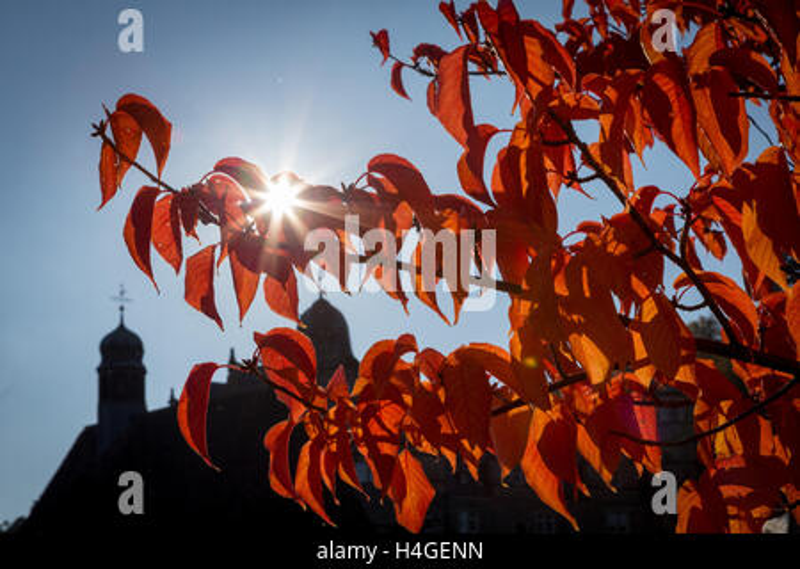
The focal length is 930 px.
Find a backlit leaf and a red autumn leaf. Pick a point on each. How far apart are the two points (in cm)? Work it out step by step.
Backlit leaf: at (196, 409), depth ≈ 70.1 cm
Red autumn leaf: at (552, 459), depth ≈ 71.2 cm
Offset in the image plane ≈ 27.3 cm
Depth offset = 71.2 − 70.1 = 1.1 cm
Distance = √(offset in the image plane² + depth offset²) = √(27.3² + 1.1²) = 27.3 cm
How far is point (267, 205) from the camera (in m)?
0.690
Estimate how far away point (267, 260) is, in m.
0.687
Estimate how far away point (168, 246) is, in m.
0.698
